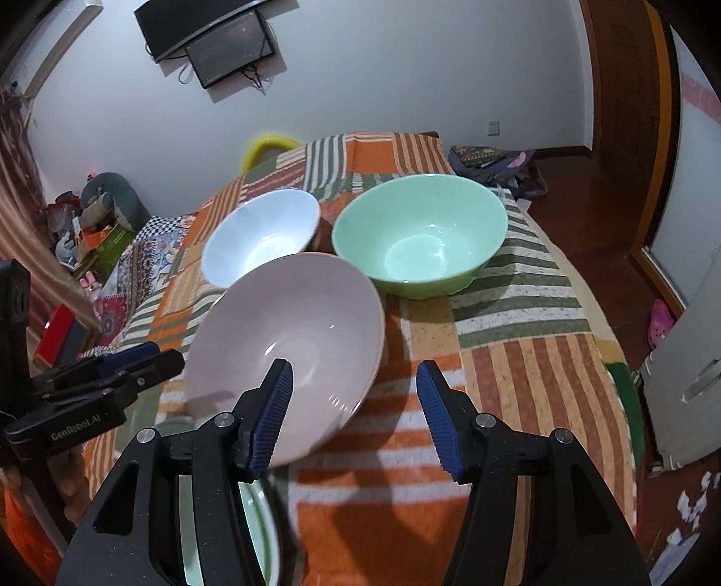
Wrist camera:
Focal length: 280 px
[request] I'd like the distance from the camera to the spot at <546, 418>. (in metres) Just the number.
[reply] 0.134
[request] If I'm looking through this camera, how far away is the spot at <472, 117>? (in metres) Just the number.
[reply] 1.217
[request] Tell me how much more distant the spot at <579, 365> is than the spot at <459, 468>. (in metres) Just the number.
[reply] 0.091
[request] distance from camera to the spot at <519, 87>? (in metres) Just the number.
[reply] 1.037
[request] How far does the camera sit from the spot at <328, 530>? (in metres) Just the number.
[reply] 0.136
